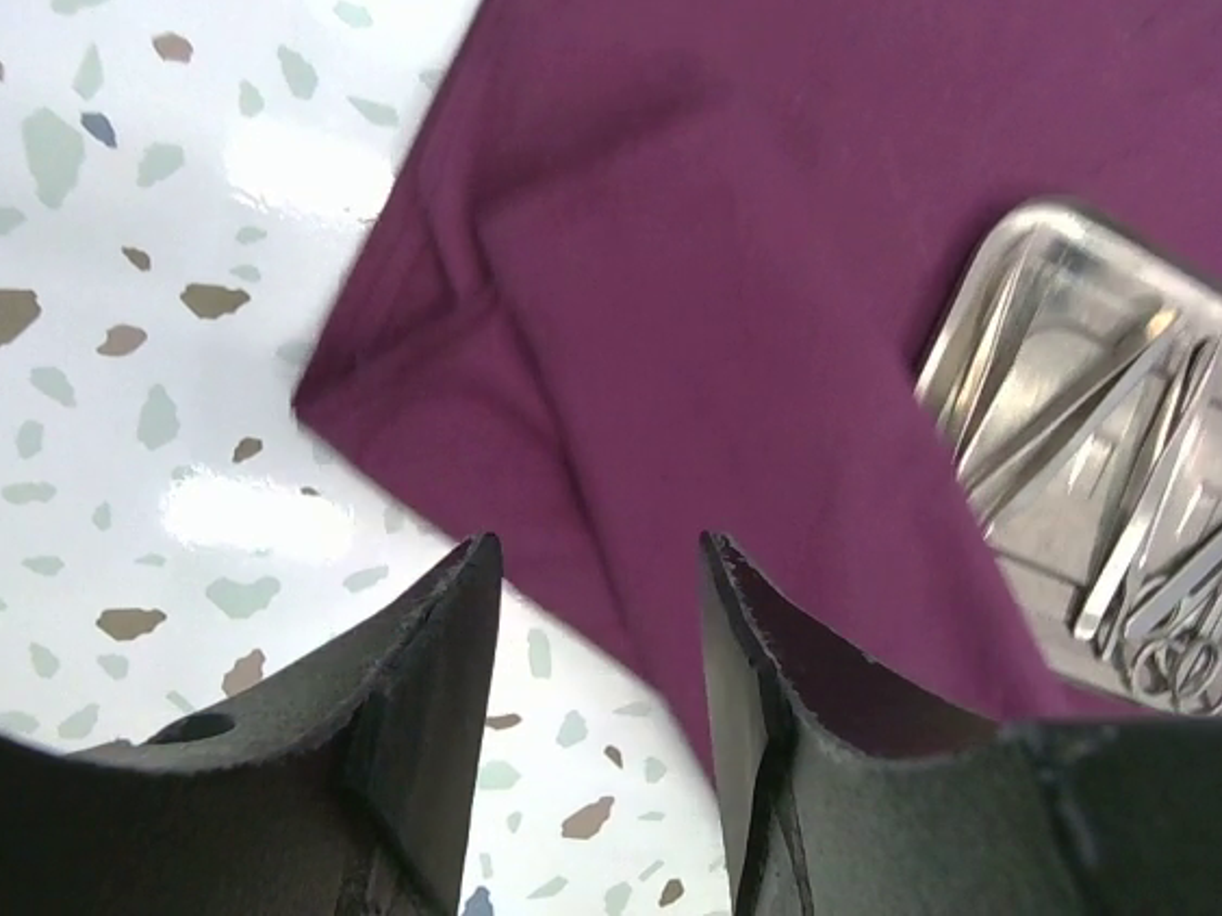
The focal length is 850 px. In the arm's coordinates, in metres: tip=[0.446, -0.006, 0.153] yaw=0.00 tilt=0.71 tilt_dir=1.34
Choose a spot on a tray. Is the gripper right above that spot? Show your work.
Tray: at (1079, 281)
Spot straight below the gripper: (535, 412)
Gap right in the picture ≈ 0.203 m
Gap up in the picture ≈ 0.045 m
Picture right, in the arm's axes = (cos(yaw), sin(yaw)) = (cos(0.00), sin(0.00)) = (1.000, 0.000)
Picture up, in the arm's axes = (-sin(yaw), cos(yaw)) = (0.000, 1.000)
Move = gap right × picture right + gap up × picture up = 0.203 × (1.000, 0.000) + 0.045 × (0.000, 1.000) = (0.203, 0.045) m
New position = tip + move = (0.446, -0.006) + (0.203, 0.045) = (0.649, 0.039) m
Distance to move = √(0.203² + 0.045²) = 0.208 m
Lined up (within 0.02 m)? 0.208 ≥ 0.02, so no
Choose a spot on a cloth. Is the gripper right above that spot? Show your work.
Cloth: at (736, 118)
Spot straight below the gripper: (535, 412)
Gap right in the picture ≈ 0.067 m
Gap up in the picture ≈ 0.097 m
Picture right, in the arm's axes = (cos(yaw), sin(yaw)) = (cos(0.00), sin(0.00)) = (1.000, 0.000)
Picture up, in the arm's axes = (-sin(yaw), cos(yaw)) = (0.000, 1.000)
Move = gap right × picture right + gap up × picture up = 0.067 × (1.000, 0.000) + 0.097 × (0.000, 1.000) = (0.067, 0.097) m
New position = tip + move = (0.446, -0.006) + (0.067, 0.097) = (0.513, 0.091) m
Distance to move = √(0.067² + 0.097²) = 0.118 m
Lined up (within 0.02 m)? 0.118 ≥ 0.02, so no
